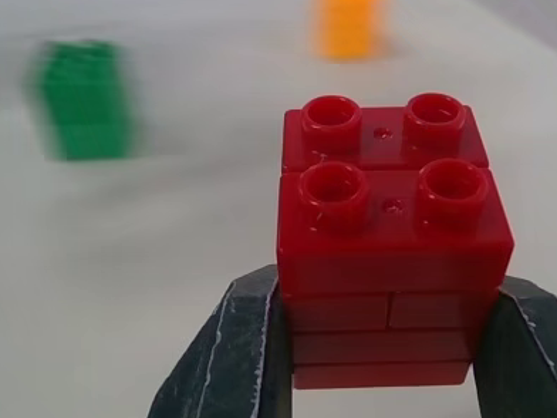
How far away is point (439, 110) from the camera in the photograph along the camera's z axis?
0.292 feet

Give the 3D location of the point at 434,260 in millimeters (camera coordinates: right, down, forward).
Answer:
(21, 7, 73)

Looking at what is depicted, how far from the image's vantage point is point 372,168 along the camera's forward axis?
0.085 meters

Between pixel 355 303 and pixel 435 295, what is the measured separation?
1.1cm

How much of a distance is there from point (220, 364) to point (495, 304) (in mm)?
43

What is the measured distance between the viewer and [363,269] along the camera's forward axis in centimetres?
7.6

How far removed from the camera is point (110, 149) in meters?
0.243

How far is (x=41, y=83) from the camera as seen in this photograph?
223 mm

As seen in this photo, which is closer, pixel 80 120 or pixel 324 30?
pixel 80 120

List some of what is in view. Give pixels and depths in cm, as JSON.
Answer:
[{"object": "studded red cube", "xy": [388, 238], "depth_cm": 7.4}]

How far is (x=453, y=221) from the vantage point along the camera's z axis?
0.072m

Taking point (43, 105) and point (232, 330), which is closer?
point (232, 330)

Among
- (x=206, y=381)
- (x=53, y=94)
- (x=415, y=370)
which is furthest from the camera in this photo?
(x=53, y=94)

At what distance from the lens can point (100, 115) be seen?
0.233 m

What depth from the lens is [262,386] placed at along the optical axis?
0.209ft

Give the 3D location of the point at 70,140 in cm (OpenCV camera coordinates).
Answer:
(-8.4, -2.8, 23.8)
